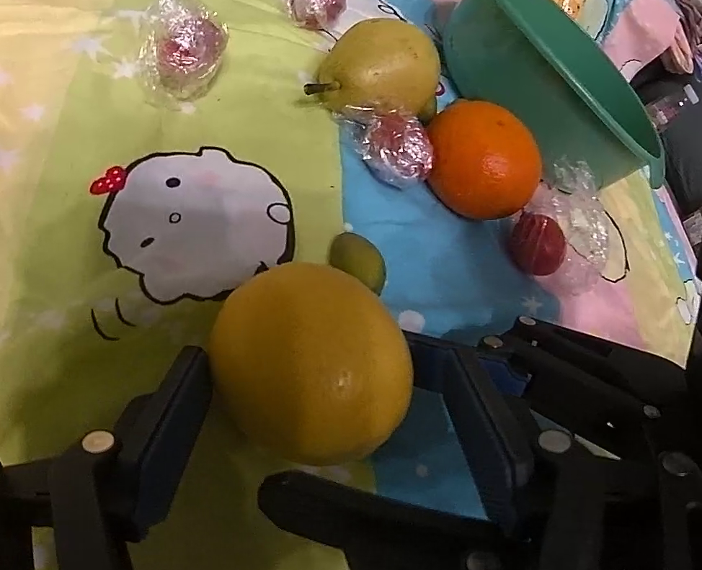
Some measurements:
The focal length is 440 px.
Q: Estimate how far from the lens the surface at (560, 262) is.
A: 8.8 in
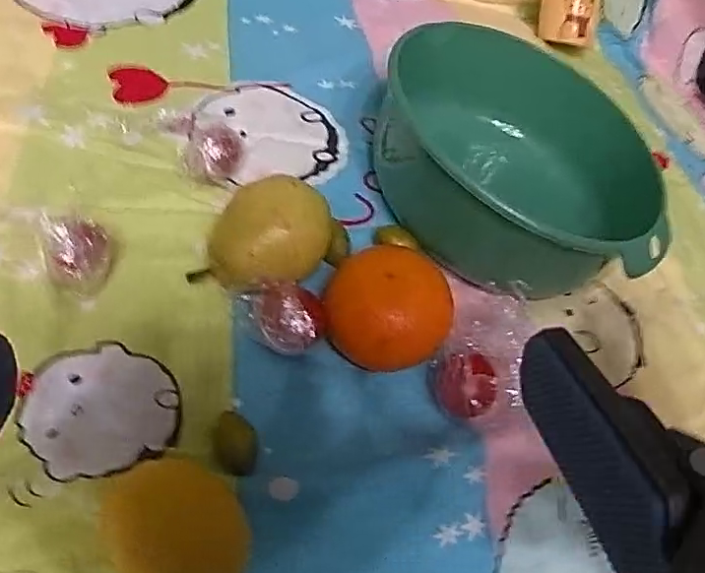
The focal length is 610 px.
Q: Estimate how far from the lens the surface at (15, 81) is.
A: 12.6 in
